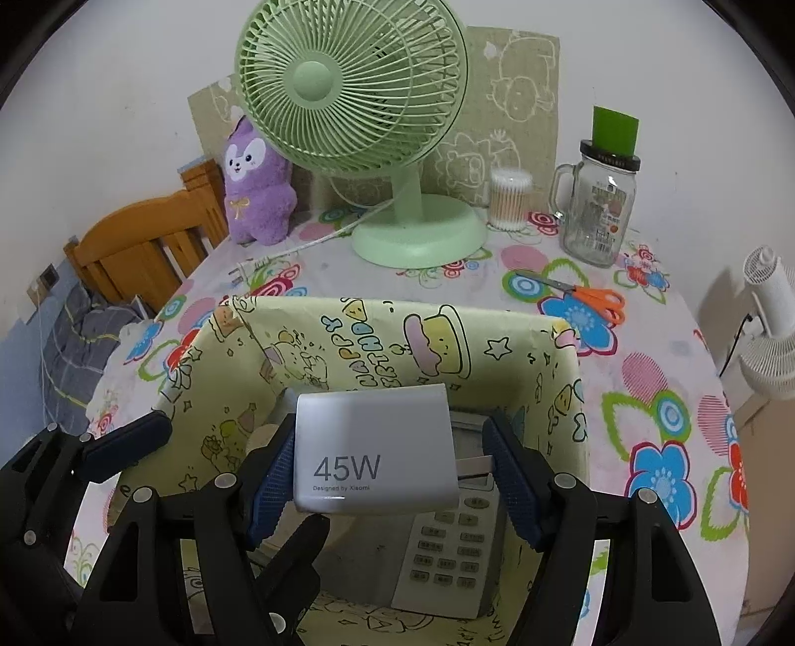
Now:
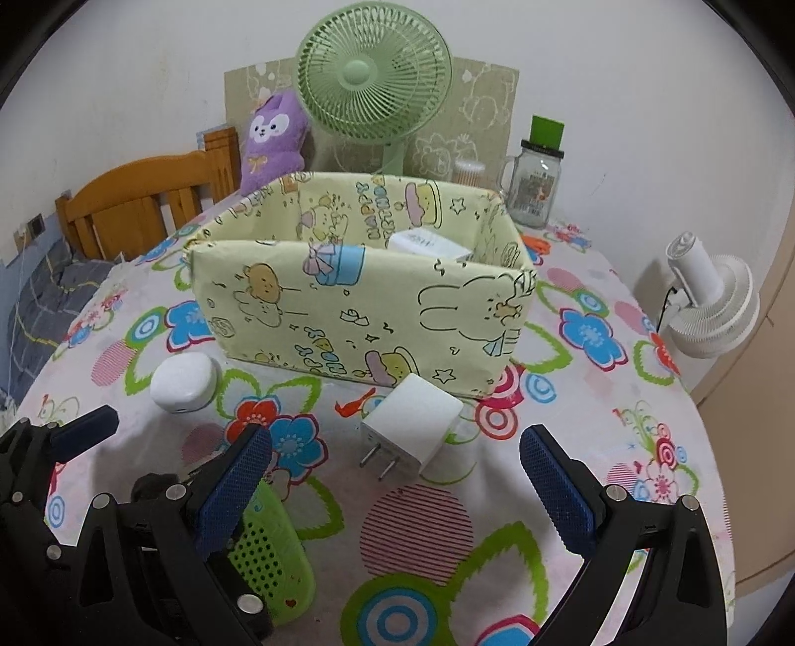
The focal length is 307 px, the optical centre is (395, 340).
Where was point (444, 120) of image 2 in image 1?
[469, 114]
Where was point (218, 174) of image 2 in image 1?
[208, 215]
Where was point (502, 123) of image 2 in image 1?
[546, 111]
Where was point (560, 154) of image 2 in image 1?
[635, 165]
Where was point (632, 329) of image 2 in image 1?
[713, 450]
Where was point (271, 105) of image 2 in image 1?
[243, 129]
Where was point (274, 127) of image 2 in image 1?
[249, 158]
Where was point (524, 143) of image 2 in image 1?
[585, 147]
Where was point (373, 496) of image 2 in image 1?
out of view
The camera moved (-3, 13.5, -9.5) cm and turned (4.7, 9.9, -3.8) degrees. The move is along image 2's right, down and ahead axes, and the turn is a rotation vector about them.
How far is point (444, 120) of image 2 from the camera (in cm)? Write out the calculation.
In image 1: (469, 114)
Lens distortion: too large to triangulate
Depth by eye ≈ 45.7 cm
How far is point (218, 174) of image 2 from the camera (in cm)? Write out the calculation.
In image 1: (208, 215)
Lens distortion: too large to triangulate
Depth by eye ≈ 51.0 cm
